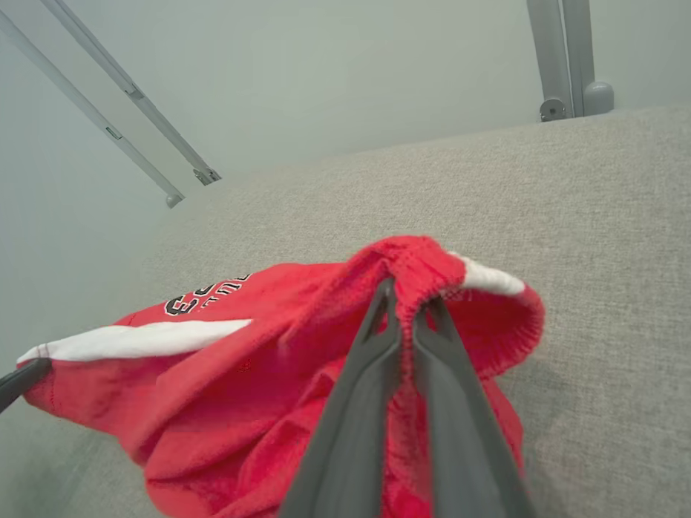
pixel (x=163, y=64) depth value = 88.7 centimetres
pixel (x=551, y=389) camera depth = 13.6 centimetres
distance camera to pixel (x=4, y=67) = 81.9 centimetres
viewer distance to pixel (x=12, y=96) = 83.3 centimetres
camera depth of pixel (x=530, y=424) = 13.3 centimetres
